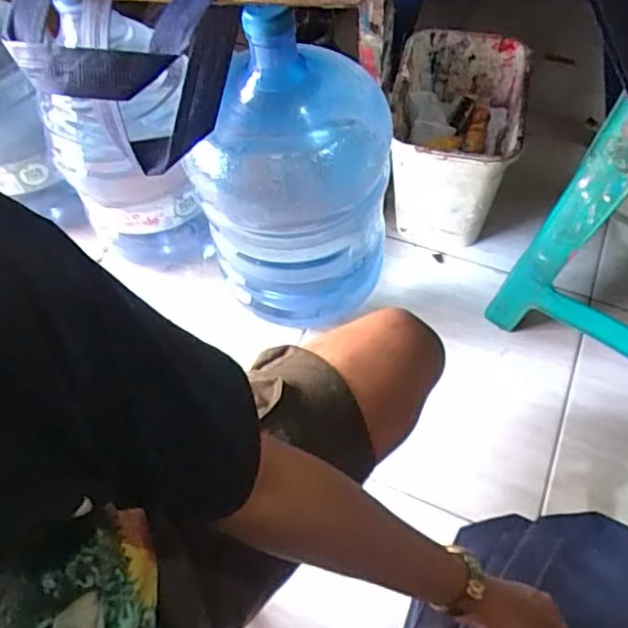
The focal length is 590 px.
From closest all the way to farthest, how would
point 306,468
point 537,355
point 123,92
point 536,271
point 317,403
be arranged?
point 123,92 < point 306,468 < point 317,403 < point 536,271 < point 537,355

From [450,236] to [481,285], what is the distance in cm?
9.6

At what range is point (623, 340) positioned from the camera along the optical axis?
802 mm

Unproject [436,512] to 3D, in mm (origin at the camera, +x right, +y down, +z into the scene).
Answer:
(161, 261, 802)

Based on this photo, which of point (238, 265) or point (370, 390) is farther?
point (238, 265)

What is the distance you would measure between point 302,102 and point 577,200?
1.124 ft

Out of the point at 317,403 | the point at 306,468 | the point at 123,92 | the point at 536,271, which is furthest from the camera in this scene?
the point at 536,271

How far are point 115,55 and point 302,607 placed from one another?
682mm

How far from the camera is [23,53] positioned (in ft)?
1.140

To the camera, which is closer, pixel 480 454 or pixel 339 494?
pixel 339 494

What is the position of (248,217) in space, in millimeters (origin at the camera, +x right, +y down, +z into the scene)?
(-78, -115, 698)

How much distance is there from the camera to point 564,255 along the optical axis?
75.5 cm

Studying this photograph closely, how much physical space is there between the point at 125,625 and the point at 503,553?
49.9 centimetres

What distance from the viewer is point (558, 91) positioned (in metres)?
1.353

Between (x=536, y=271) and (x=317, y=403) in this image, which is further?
(x=536, y=271)

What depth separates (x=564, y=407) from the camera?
86.7cm

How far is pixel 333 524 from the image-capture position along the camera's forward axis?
0.469m

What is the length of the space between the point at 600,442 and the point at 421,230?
1.380ft

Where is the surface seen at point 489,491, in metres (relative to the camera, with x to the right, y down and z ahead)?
(0.235, 0.236, 0.810)

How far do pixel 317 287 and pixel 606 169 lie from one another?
0.390 m

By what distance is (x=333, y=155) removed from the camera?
704 millimetres

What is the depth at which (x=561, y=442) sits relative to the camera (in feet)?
2.764

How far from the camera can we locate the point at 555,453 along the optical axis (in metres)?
0.834
